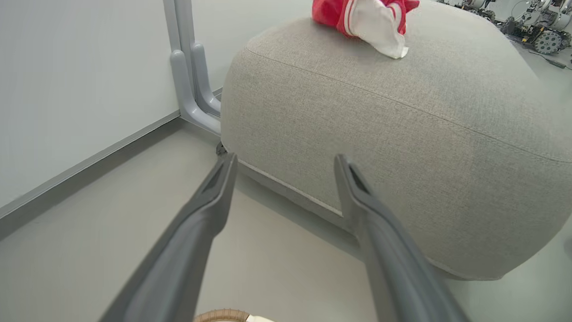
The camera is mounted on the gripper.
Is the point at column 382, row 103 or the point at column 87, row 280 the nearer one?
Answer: the point at column 382, row 103
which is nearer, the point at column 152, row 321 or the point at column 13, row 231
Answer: the point at column 152, row 321
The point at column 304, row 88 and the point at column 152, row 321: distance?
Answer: approximately 13.5 in
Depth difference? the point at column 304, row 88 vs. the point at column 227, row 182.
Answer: approximately 10.6 in
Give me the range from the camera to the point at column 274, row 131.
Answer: approximately 15.9 in
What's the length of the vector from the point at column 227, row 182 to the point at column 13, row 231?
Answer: approximately 24.1 in
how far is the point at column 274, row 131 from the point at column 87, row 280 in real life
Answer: approximately 15.9 in
